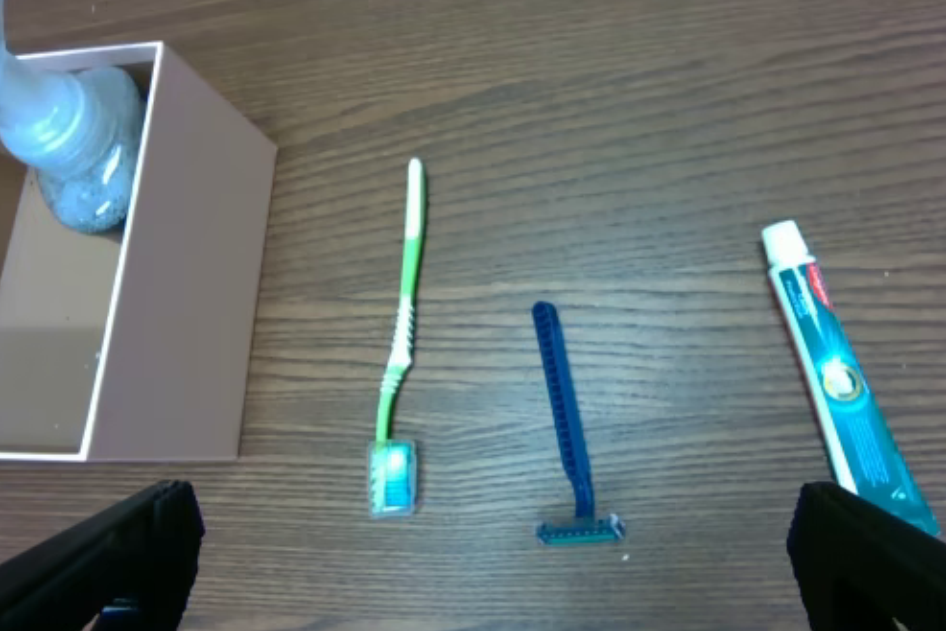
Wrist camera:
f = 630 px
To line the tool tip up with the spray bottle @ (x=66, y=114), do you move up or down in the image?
up
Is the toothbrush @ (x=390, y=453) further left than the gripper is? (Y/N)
Y
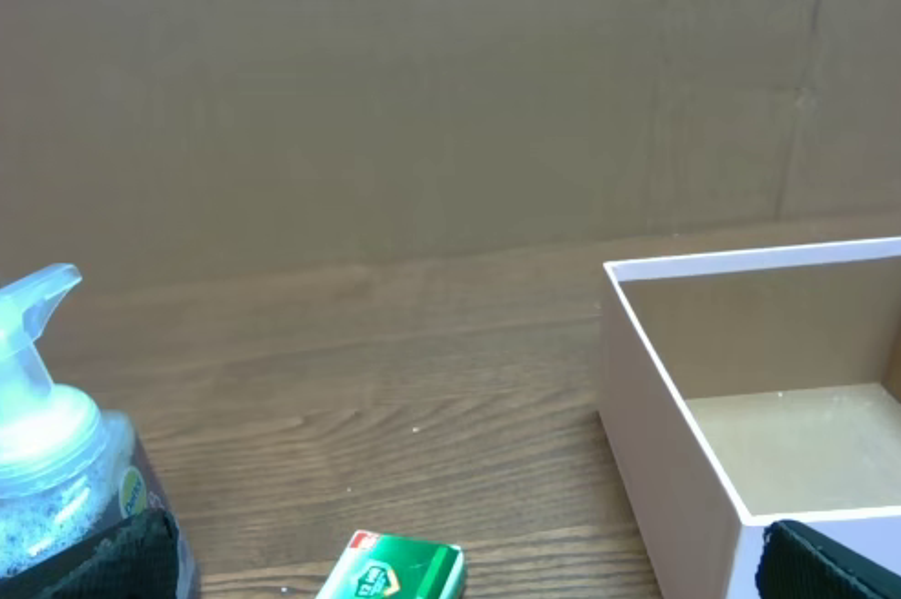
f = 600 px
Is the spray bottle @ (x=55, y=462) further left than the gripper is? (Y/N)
Y
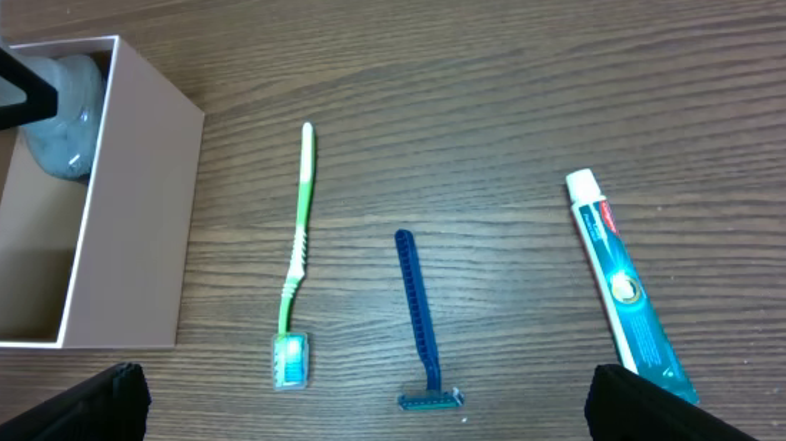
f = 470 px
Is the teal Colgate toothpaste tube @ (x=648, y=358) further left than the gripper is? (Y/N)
N
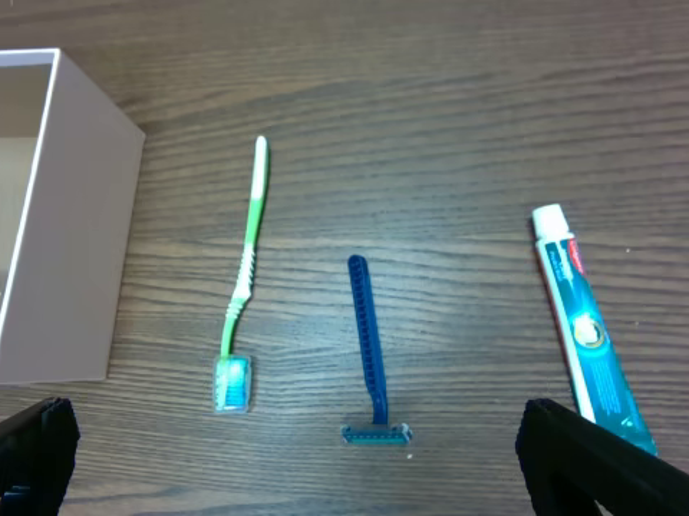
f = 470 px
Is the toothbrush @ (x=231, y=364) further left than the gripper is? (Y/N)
Y
